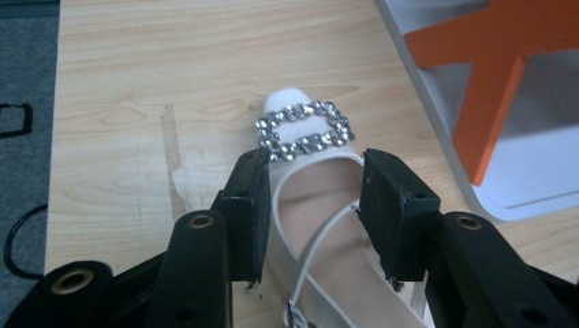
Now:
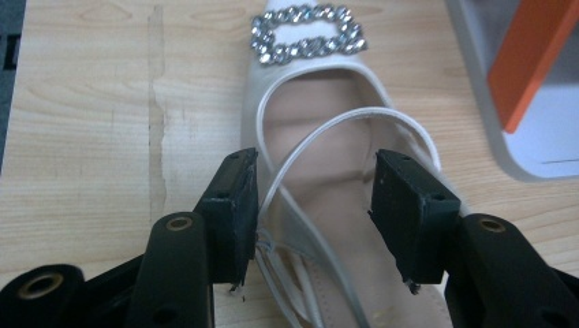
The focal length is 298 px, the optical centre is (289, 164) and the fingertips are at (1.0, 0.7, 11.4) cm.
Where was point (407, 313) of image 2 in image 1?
out of view
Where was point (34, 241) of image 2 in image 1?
out of view
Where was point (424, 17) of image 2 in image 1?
[393, 90]
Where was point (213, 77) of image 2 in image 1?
[223, 164]
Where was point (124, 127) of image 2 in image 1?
[151, 218]
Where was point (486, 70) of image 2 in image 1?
[451, 132]
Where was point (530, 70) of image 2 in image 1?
[487, 130]
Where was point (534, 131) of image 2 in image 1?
[497, 182]
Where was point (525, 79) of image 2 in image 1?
[483, 138]
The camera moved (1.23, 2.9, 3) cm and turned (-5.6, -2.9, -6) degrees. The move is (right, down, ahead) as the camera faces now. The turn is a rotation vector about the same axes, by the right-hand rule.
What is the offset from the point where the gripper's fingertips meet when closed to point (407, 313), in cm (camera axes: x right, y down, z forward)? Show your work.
Same point in image 1: out of view, so can't triangulate
Depth ≈ 14.6 cm
Right of the camera = (x - centre x) × depth / focal length = (407 - 289) × 14.6 / 298 = 5.8 cm
Down from the camera = (y - centre y) × depth / focal length = (313 - 164) × 14.6 / 298 = 7.3 cm
Offset = (right, down, depth) - fingertips = (5.8, 7.3, 14.6) - (1.0, 0.7, 11.4) = (4.8, 6.6, 3.2) cm
Is that point where the fingertips would close? no
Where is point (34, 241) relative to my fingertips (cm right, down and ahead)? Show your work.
Same point in image 1: out of view, so can't triangulate
Depth ≈ 15.1 cm
Right of the camera ≈ -13.1 cm
Down from the camera ≈ 3.9 cm
Offset = (right, down, depth) - fingertips = (-13.1, 3.9, 15.1) - (1.0, 0.7, 11.4) = (-14.1, 3.2, 3.7) cm
Is that point where the fingertips would close? no
